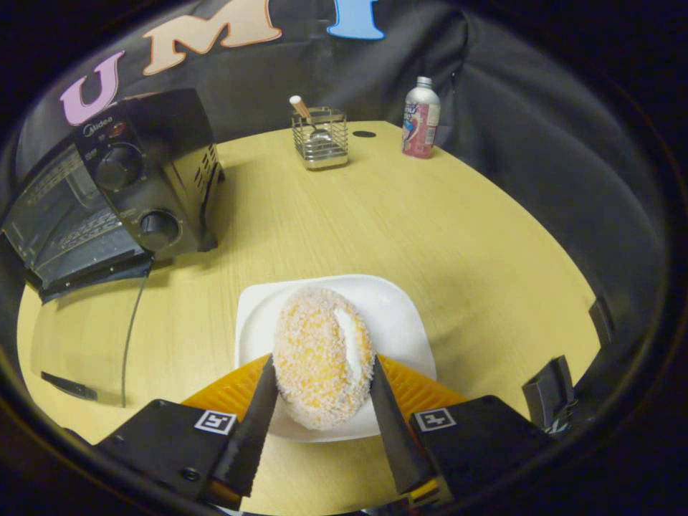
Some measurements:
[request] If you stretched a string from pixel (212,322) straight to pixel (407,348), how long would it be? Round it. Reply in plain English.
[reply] Pixel (212,322) and pixel (407,348) are 15cm apart.
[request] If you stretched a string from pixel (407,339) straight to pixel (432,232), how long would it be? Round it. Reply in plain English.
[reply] Pixel (407,339) and pixel (432,232) are 14cm apart.
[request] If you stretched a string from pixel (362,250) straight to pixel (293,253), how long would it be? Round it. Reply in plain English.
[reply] Pixel (362,250) and pixel (293,253) are 6cm apart.
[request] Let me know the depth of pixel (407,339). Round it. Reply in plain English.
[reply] Relative to the camera, pixel (407,339) sits at a depth of 16cm.
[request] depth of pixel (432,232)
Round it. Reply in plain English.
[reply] The distance from the camera to pixel (432,232) is 24cm.
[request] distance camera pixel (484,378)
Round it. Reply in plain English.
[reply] The camera is separated from pixel (484,378) by 14cm.
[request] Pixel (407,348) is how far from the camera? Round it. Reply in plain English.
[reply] The camera sees pixel (407,348) at a depth of 15cm.
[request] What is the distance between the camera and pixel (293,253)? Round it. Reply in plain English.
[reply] The estimated depth of pixel (293,253) from the camera is 21cm.
